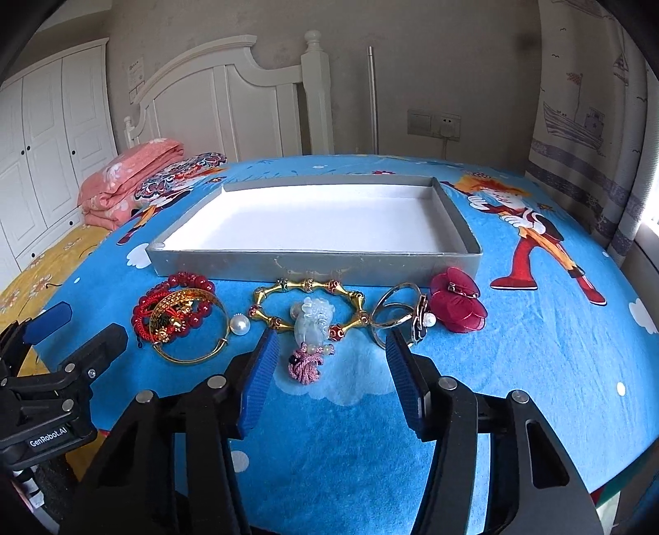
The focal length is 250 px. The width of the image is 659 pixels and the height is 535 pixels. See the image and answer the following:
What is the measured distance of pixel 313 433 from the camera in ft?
0.36

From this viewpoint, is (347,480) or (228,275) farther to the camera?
(228,275)

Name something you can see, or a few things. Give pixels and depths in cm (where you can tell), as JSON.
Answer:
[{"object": "gold bangle", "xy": [192, 329]}, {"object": "red bead bracelet", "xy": [193, 282]}, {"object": "loose pearl", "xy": [240, 325], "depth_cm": 15.7}, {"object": "pale jade charm", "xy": [311, 325], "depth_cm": 14.2}, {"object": "blue cartoon cloth", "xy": [515, 369], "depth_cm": 11.9}, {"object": "grey tray", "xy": [313, 262], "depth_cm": 18.1}]

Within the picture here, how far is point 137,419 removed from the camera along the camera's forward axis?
0.05 m

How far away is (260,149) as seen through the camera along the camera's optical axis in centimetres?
93.6

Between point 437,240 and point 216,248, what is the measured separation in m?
0.23

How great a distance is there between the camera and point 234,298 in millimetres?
190

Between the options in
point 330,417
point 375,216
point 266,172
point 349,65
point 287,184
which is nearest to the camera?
point 330,417

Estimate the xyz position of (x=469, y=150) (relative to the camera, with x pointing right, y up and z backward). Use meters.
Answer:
(0.456, 0.402, -0.682)

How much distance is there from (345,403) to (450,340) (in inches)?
3.02

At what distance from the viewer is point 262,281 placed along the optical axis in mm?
202

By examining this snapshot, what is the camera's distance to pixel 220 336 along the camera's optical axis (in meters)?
0.16

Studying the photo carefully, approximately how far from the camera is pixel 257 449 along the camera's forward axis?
10.1 cm

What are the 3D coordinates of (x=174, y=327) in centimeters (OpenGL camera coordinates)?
(-10.8, -3.8, -14.9)

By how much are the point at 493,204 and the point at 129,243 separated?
21.55 inches

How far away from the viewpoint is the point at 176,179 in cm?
66.3

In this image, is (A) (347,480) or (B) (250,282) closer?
(A) (347,480)

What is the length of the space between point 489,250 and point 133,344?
1.089 feet
